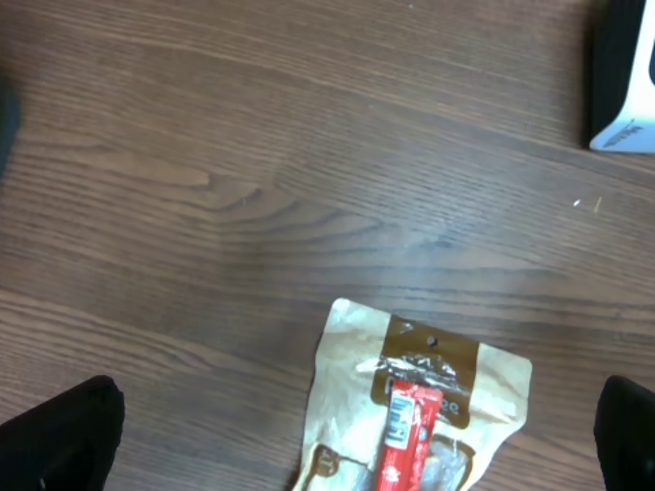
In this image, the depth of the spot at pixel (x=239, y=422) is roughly thirty-three centimetres.
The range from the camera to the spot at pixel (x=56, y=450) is eight centimetres.
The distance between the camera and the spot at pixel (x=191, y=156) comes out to thirty-four centimetres.
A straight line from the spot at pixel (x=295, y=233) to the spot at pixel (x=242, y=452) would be seventeen centimetres long.
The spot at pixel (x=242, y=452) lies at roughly thirty-three centimetres from the camera.
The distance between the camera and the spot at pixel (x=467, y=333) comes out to thirty-three centimetres.
